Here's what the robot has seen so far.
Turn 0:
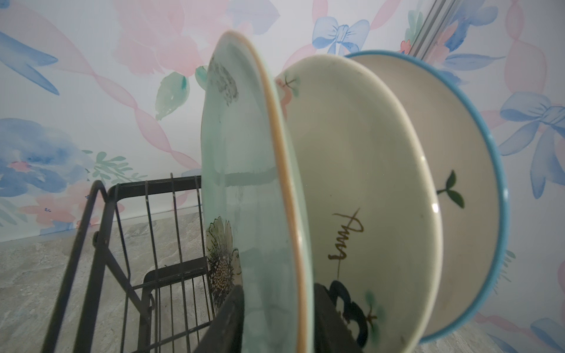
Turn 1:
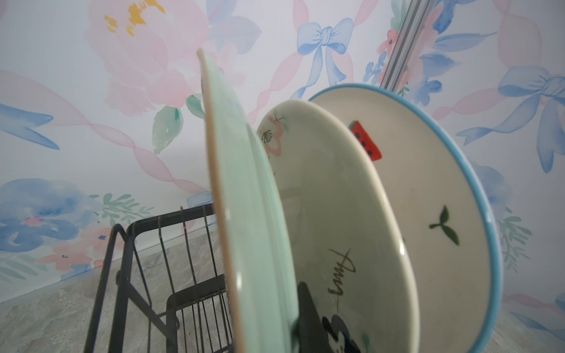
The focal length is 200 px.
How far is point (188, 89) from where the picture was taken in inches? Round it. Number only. 13
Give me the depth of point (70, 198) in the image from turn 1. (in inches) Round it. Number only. 13
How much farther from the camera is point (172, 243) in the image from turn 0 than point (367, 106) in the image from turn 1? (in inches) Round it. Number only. 12
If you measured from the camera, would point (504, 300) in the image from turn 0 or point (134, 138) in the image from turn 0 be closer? point (134, 138) in the image from turn 0
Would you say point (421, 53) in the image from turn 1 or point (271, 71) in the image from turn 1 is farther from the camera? point (421, 53) in the image from turn 1
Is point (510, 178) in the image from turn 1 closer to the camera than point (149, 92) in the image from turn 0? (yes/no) No
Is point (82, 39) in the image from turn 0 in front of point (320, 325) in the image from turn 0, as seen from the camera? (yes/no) No
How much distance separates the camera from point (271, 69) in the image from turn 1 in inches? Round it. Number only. 15
